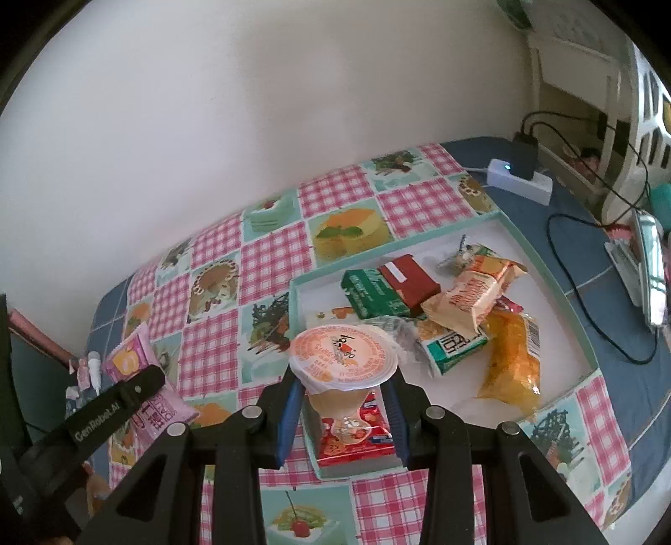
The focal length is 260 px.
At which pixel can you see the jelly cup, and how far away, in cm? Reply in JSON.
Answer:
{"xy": [342, 361], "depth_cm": 9.8}

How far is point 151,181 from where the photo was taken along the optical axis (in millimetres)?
391

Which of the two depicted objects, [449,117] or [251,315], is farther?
[449,117]

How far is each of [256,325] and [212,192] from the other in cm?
31.5

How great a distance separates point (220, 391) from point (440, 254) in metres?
0.325

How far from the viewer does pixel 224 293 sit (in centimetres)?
37.8

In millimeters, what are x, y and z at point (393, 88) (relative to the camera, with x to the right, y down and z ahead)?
(93, -365, 340)

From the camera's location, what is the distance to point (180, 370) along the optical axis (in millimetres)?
325

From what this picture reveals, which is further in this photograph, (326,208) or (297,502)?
(326,208)

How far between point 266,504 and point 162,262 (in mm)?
513

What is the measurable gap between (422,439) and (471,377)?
0.597ft

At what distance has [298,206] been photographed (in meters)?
0.417

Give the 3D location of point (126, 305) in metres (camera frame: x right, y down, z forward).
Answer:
(-0.543, 0.025, 0.488)

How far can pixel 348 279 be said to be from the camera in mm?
263

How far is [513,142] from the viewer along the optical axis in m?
0.256

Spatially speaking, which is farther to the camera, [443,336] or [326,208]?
[326,208]

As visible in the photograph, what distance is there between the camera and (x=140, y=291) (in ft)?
1.526

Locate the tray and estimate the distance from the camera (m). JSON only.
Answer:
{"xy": [545, 268], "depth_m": 0.215}

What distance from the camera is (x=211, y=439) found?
0.210 ft
